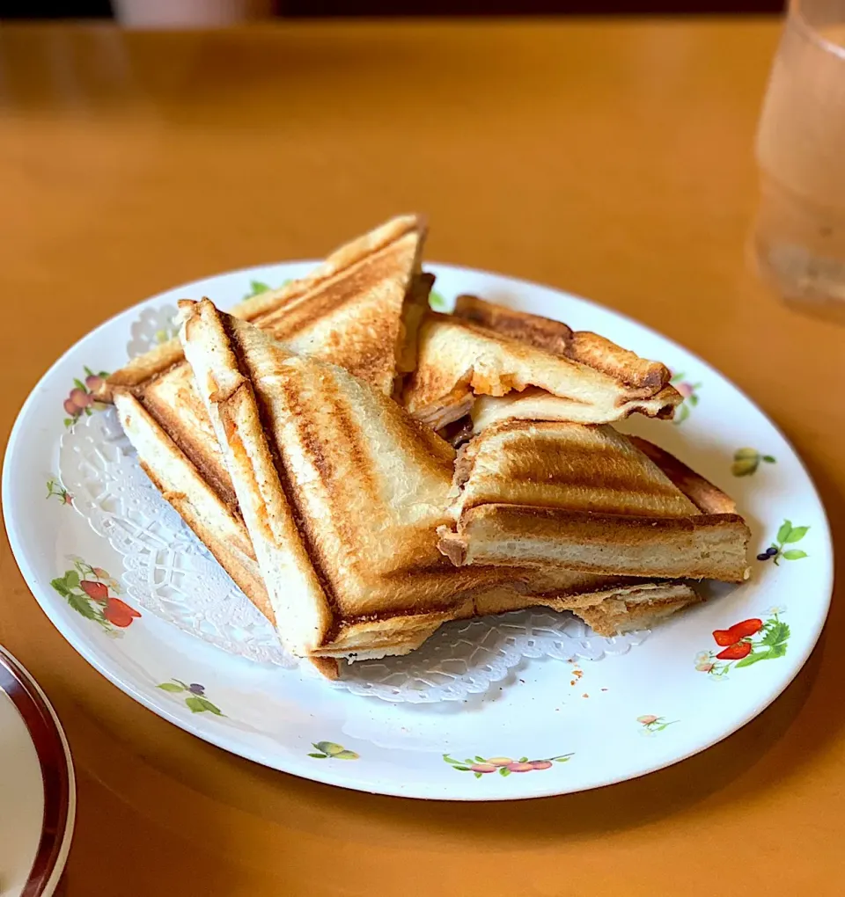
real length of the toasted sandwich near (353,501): 14.4 cm
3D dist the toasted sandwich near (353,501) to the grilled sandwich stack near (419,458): 2.4 cm
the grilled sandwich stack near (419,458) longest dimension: 18.2 cm
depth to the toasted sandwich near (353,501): 39.9 cm
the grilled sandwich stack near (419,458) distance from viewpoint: 41.1 cm
